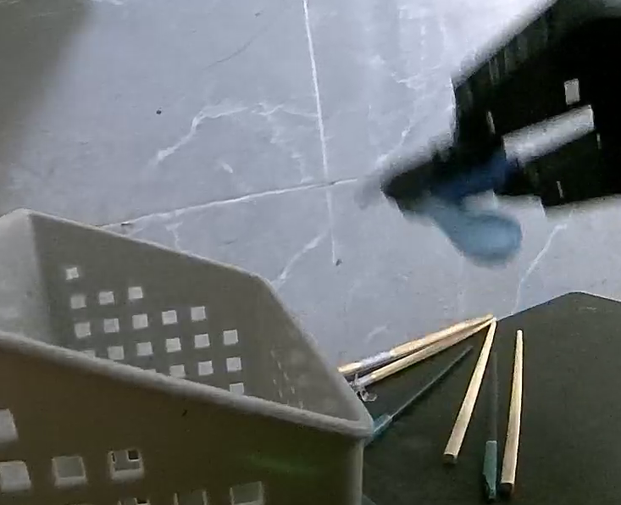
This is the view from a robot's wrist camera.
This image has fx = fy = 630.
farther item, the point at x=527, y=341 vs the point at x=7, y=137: The point at x=527, y=341.
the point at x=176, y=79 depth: 36 cm.
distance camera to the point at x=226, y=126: 38 cm.
